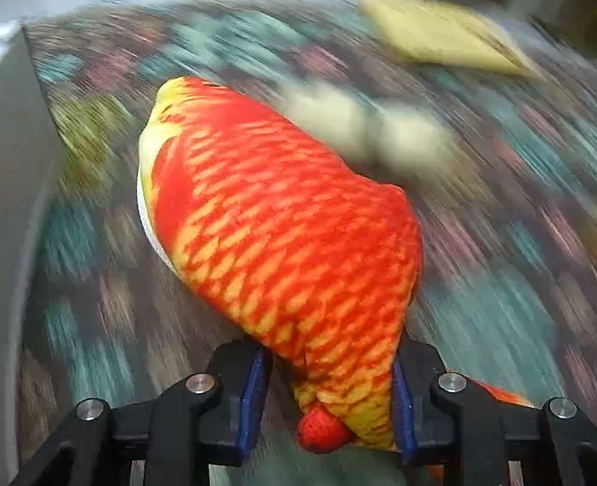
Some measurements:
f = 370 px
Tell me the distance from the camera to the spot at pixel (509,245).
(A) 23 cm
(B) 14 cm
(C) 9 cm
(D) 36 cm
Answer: (A)
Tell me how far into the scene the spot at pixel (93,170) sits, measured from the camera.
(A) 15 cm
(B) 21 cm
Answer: (B)
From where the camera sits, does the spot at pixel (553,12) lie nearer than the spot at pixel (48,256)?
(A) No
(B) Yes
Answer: (A)
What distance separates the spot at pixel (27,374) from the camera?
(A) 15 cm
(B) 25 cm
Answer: (A)
